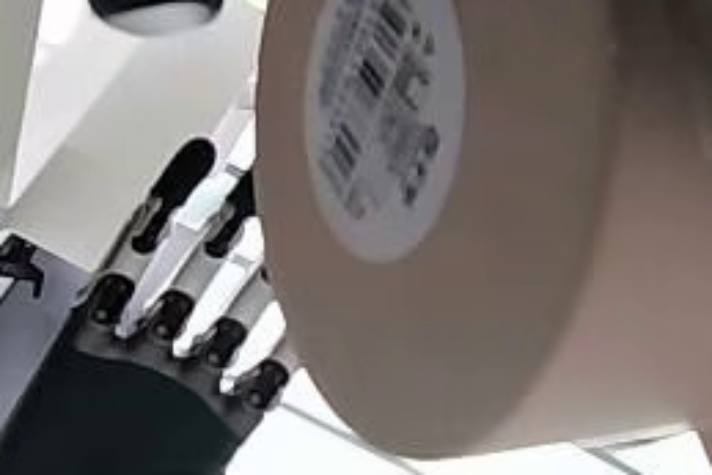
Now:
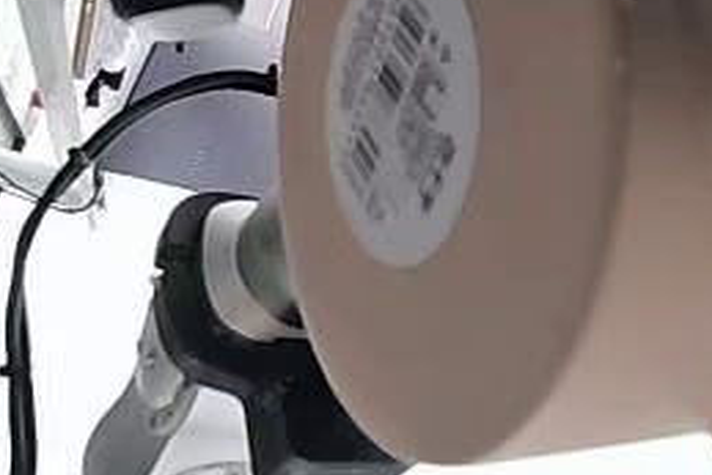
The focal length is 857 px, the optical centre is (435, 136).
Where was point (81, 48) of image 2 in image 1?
out of view
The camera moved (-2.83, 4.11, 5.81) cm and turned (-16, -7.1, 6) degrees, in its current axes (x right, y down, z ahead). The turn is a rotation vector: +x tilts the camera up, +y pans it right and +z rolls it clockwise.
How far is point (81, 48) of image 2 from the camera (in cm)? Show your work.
Match in image 1: out of view, so can't triangulate
Estimated depth ≈ 73.8 cm
